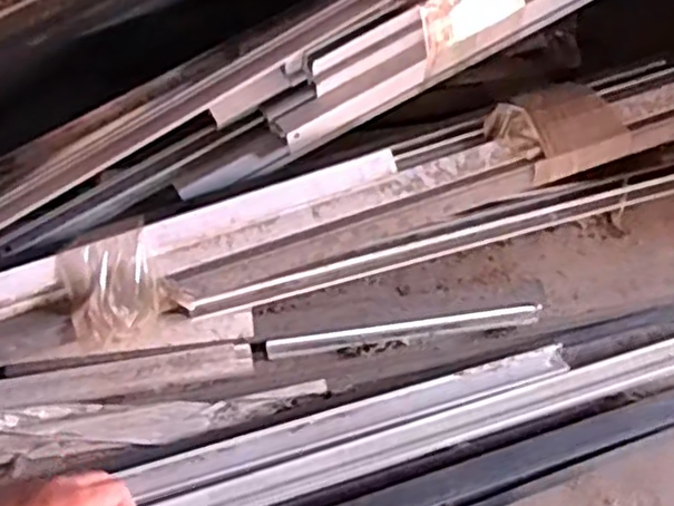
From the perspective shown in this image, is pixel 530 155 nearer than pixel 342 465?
No

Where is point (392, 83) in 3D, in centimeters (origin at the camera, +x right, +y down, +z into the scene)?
(5.5, -16.8, 74.8)

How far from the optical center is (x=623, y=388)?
69.3cm

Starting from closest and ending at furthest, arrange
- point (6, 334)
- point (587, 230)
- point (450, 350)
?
point (6, 334)
point (450, 350)
point (587, 230)

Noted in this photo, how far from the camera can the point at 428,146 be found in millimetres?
717

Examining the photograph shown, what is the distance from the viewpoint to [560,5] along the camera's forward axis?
0.796 meters

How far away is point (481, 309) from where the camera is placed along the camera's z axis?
0.713 m

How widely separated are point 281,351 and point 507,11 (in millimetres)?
406

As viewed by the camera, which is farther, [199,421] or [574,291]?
[574,291]

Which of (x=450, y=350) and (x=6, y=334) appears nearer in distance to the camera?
(x=6, y=334)

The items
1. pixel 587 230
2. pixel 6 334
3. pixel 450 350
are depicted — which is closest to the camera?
pixel 6 334

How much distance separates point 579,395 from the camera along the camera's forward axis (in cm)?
68.5

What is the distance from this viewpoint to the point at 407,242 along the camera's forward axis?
0.720 meters

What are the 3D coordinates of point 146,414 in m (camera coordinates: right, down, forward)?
(-0.178, 0.150, 0.670)

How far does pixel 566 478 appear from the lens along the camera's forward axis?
0.657 m

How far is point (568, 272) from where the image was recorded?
0.774 m

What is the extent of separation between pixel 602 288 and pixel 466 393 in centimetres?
20.4

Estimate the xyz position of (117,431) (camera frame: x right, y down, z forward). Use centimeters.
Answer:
(-20.3, 16.6, 66.3)

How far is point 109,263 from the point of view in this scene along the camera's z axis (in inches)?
24.76

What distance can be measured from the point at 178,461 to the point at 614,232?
508 mm

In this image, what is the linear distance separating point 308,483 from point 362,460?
5.2 cm

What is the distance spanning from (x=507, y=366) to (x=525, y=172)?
19.0 cm

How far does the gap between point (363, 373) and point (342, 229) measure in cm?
14.1
